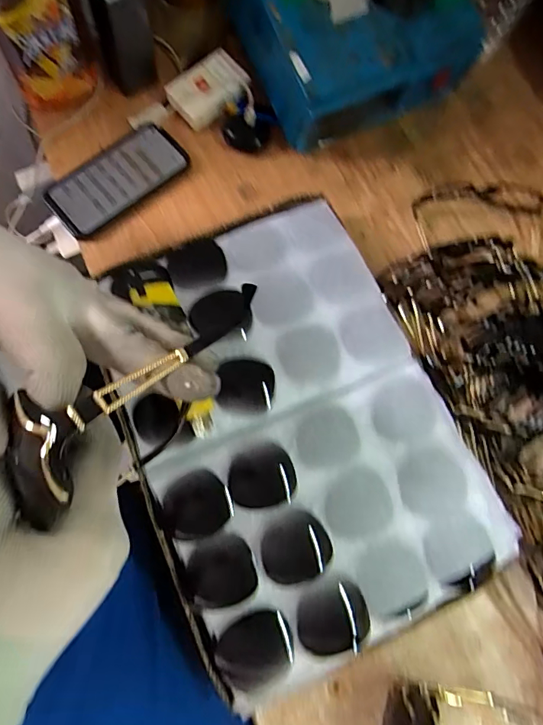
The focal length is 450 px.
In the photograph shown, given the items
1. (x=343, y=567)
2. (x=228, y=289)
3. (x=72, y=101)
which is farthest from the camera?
(x=72, y=101)

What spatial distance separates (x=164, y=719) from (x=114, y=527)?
289mm

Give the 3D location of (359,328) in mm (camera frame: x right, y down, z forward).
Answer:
(81, -35, 431)

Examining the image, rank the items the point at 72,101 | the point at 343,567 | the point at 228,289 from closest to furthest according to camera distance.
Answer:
the point at 343,567
the point at 228,289
the point at 72,101

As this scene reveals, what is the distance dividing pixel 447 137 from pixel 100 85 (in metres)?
0.437

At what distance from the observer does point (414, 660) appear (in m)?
0.432

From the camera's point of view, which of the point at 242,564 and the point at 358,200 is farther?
the point at 358,200

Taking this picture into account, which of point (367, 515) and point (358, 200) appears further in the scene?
point (358, 200)

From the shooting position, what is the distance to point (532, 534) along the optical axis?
1.458ft

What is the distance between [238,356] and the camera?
0.414 metres

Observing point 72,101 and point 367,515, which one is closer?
point 367,515

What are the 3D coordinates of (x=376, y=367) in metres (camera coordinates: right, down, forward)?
(0.096, 0.001, 0.430)

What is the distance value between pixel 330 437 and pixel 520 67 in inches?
21.92

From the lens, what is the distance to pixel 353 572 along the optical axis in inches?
15.36

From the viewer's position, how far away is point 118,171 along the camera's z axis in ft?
1.617

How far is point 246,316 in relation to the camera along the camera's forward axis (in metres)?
0.435

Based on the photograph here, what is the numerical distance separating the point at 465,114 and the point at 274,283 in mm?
361

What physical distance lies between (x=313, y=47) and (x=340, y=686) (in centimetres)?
60.7

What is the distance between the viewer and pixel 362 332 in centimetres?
43.1

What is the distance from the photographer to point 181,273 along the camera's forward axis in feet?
1.427

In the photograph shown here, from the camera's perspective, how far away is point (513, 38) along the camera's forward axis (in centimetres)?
56.3

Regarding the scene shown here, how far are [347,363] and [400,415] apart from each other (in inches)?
2.60

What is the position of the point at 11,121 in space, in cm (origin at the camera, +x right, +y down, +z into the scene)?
(-39.2, -36.5, 61.4)
